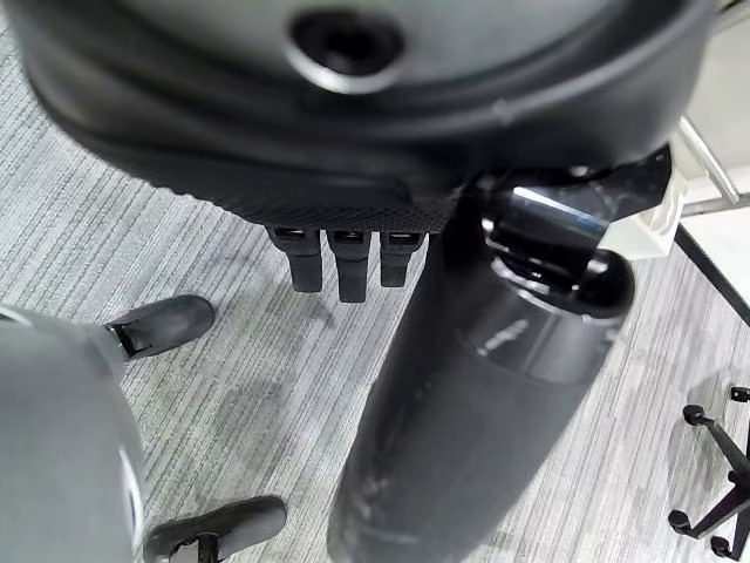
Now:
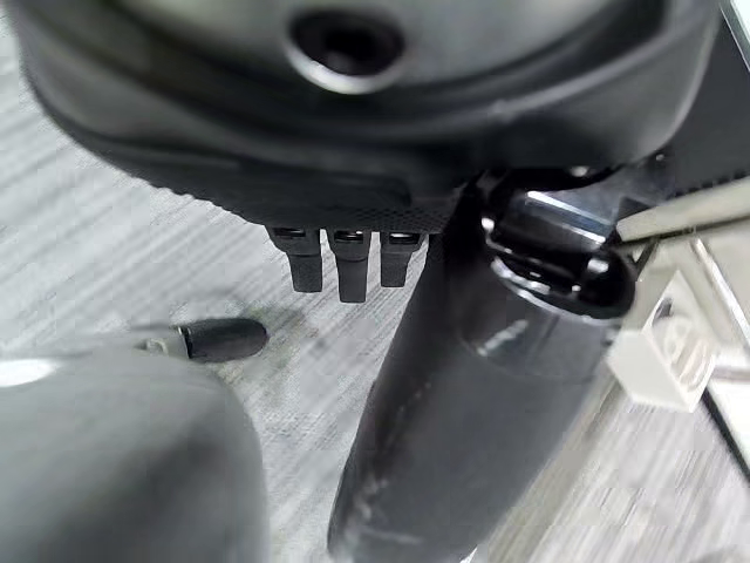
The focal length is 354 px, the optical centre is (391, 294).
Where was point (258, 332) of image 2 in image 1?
[206, 311]
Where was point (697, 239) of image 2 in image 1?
hidden
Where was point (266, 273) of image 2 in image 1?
[195, 248]
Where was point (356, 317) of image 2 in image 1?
hidden
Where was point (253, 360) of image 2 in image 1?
[217, 339]
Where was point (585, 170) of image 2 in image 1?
on the gripper
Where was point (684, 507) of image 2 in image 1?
[677, 343]
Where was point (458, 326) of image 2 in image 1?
on the gripper
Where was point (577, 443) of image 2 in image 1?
hidden
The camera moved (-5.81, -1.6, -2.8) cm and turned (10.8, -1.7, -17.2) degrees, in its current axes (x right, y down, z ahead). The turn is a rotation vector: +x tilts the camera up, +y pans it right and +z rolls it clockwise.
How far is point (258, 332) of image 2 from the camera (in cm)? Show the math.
Same point in image 1: (206, 311)
Lens distortion: small
Without the rotation = (206, 311) rotated by (-10.8, 1.7, 17.2) degrees = (210, 323)
Parallax in x = 210 - 258 = -48 px
Pixels from centre = 210 - 391 = -181 px
Depth = (focal length × move right - pixels from centre × move ahead) / parallax = (354 × (-5.81) - (-181) × (-2.8)) / (-48) = (-2056.74 - 506.8) / (-48) = -2563.54 / (-48) = 53.4 cm
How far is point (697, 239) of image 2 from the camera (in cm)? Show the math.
Same point in image 1: hidden, so can't triangulate
Estimated depth ≈ 73.9 cm
